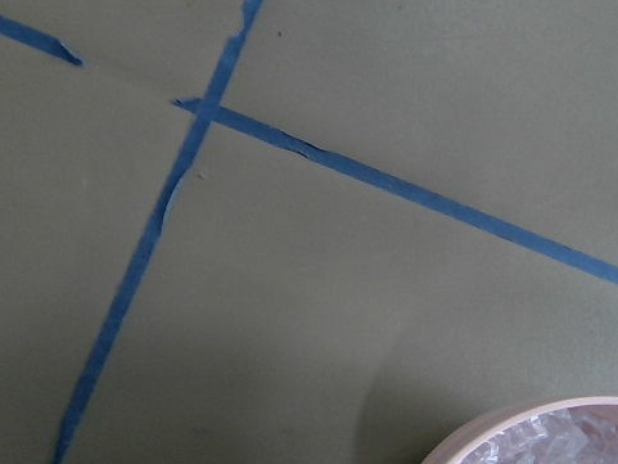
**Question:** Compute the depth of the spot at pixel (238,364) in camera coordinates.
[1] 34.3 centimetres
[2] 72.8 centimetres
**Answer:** 1

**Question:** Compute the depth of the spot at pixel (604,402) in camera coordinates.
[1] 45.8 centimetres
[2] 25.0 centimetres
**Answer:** 2

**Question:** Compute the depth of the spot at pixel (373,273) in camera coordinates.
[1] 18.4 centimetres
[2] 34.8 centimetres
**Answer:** 2

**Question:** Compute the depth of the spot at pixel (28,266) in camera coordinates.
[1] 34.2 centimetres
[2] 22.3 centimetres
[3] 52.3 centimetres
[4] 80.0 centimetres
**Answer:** 1

